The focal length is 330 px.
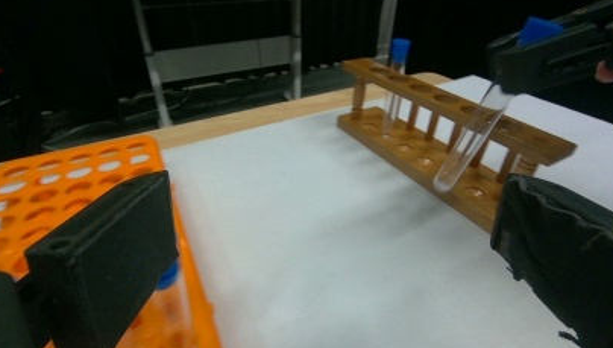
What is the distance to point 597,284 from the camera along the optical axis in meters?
0.061

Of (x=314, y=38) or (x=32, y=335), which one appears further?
(x=314, y=38)

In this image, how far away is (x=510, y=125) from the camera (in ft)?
0.868

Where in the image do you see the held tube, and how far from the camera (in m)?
(471, 139), 0.200 m

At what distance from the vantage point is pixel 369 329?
0.696ft

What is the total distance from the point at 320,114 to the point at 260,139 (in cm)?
10.4

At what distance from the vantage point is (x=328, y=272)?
0.247 meters

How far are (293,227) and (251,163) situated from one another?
109 mm

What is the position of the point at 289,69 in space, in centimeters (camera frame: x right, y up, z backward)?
(-12.5, 74.4, -233.9)

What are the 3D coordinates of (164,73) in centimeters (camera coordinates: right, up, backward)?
(-68.9, 48.7, -158.4)

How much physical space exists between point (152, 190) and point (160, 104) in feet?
5.602

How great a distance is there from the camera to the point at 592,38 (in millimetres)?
153

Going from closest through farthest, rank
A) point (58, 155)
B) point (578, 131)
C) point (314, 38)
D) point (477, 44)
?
point (58, 155) → point (578, 131) → point (477, 44) → point (314, 38)

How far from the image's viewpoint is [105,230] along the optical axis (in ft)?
0.199

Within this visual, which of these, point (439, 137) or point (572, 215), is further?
point (439, 137)

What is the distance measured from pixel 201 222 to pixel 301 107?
11.82 inches

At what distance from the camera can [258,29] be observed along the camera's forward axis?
6.495 feet

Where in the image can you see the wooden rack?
(451, 132)

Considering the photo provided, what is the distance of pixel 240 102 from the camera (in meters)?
1.984
